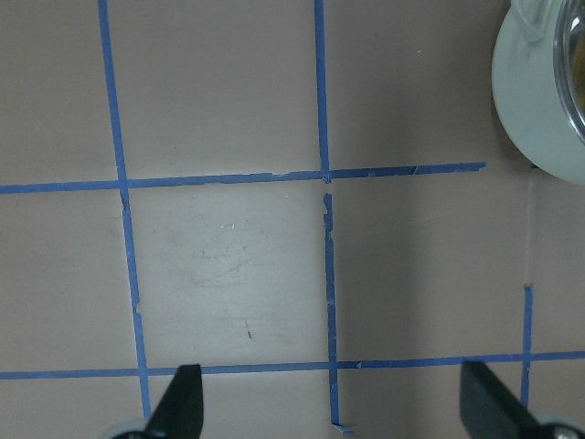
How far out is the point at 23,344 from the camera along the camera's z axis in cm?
54.2

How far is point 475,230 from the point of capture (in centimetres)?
50.7

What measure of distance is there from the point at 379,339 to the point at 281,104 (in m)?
0.312

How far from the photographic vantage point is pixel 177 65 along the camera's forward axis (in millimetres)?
483

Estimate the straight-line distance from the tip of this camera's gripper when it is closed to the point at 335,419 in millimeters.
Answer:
443

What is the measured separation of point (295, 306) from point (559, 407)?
36.7 centimetres

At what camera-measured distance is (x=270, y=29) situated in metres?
0.475

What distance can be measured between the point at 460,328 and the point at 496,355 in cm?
6.0

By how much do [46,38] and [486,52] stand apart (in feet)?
1.641

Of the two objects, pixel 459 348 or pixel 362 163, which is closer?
pixel 362 163

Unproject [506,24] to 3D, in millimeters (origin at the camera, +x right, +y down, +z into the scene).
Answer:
(213, -197, 426)

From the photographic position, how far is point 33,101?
1.614ft

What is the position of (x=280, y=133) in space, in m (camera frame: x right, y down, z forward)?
(-0.019, -0.099, 0.494)

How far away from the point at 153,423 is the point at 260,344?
43.9 centimetres

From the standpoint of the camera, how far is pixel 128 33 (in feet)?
1.569

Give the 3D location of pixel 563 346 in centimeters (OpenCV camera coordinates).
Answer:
(33.5, 16.0, 52.8)

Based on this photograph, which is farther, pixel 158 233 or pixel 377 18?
pixel 158 233

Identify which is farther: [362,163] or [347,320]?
[347,320]

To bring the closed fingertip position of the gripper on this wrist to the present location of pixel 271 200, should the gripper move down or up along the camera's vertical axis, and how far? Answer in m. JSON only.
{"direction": "up", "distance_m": 0.080}

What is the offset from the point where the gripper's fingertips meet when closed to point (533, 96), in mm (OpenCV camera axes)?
(207, -171, 229)

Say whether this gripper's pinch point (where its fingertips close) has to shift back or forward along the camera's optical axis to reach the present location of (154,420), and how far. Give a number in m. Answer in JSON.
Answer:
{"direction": "back", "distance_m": 0.049}

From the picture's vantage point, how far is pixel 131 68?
484 millimetres

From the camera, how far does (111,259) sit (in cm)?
52.2

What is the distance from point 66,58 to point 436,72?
1.389ft

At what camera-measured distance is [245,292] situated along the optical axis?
0.526 meters
